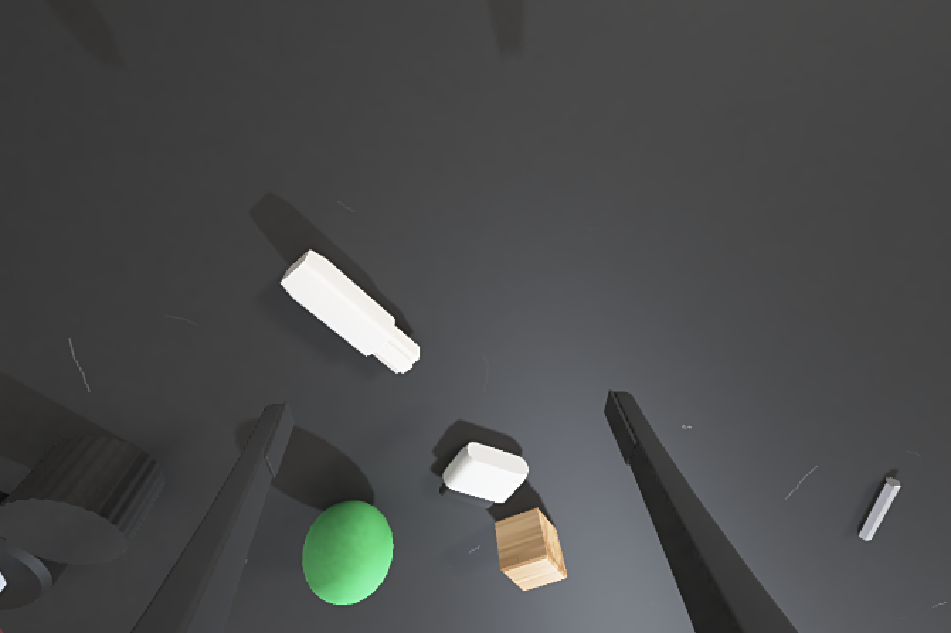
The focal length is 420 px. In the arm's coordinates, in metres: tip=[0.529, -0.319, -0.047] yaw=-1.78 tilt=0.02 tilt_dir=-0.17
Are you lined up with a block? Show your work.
Block: at (529, 550)
Spot straight below the gripper: (446, 310)
Gap right in the image: about 0.038 m
Gap up in the image: about -0.134 m
Image right, in the arm's axes = (cos(yaw), sin(yaw)) = (cos(-1.78), sin(-1.78)) = (-0.208, -0.978)
Image up, in the arm's axes = (-sin(yaw), cos(yaw)) = (0.978, -0.208)
Move = gap right * image right + gap up * image up = 0.038 * (-0.208, -0.978) + (-0.134) * (0.978, -0.208) = (-0.139, -0.009) m
Goal = tip + move = (0.529, -0.319) + (-0.139, -0.009) = (0.390, -0.328) m
Length of the move = sqrt((-0.139)^2 + (-0.009)^2) = 0.139 m
Lined up (within 0.02 m)? 0.139 >= 0.02, so no
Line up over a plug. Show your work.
Plug: at (349, 310)
Spot straight below the gripper: (446, 310)
Gap right in the image: about -0.033 m
Gap up in the image: about 0.010 m
Image right, in the arm's axes = (cos(yaw), sin(yaw)) = (cos(-1.78), sin(-1.78)) = (-0.208, -0.978)
Image up, in the arm's axes = (-sin(yaw), cos(yaw)) = (0.978, -0.208)
Move = gap right * image right + gap up * image up = -0.033 * (-0.208, -0.978) + 0.010 * (0.978, -0.208) = (0.017, 0.030) m
Goal = tip + move = (0.529, -0.319) + (0.017, 0.030) = (0.546, -0.289) m
Length of the move = sqrt(0.017^2 + 0.030^2) = 0.034 m
Already lined up (within 0.02 m)? 0.034 >= 0.02, so no
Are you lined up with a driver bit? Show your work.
Driver bit: at (878, 507)
Spot straight below the gripper: (446, 310)
Gap right in the image: about 0.229 m
Gap up in the image: about -0.136 m
Image right, in the arm's axes = (cos(yaw), sin(yaw)) = (cos(-1.78), sin(-1.78)) = (-0.208, -0.978)
Image up, in the arm's axes = (-sin(yaw), cos(yaw)) = (0.978, -0.208)
Move = gap right * image right + gap up * image up = 0.229 * (-0.208, -0.978) + (-0.136) * (0.978, -0.208) = (-0.181, -0.196) m
Goal = tip + move = (0.529, -0.319) + (-0.181, -0.196) = (0.348, -0.515) m
Length of the move = sqrt((-0.181)^2 + (-0.196)^2) = 0.267 m
Lined up (within 0.02 m)? 0.267 >= 0.02, so no
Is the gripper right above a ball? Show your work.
Ball: at (347, 552)
Spot straight below the gripper: (446, 310)
Gap right in the image: about -0.047 m
Gap up in the image: about -0.106 m
Image right, in the arm's axes = (cos(yaw), sin(yaw)) = (cos(-1.78), sin(-1.78)) = (-0.208, -0.978)
Image up, in the arm's axes = (-sin(yaw), cos(yaw)) = (0.978, -0.208)
Move = gap right * image right + gap up * image up = -0.047 * (-0.208, -0.978) + (-0.106) * (0.978, -0.208) = (-0.094, 0.068) m
Goal = tip + move = (0.529, -0.319) + (-0.094, 0.068) = (0.435, -0.251) m
Length of the move = sqrt((-0.094)^2 + 0.068^2) = 0.116 m
Lined up (within 0.02 m)? 0.116 >= 0.02, so no
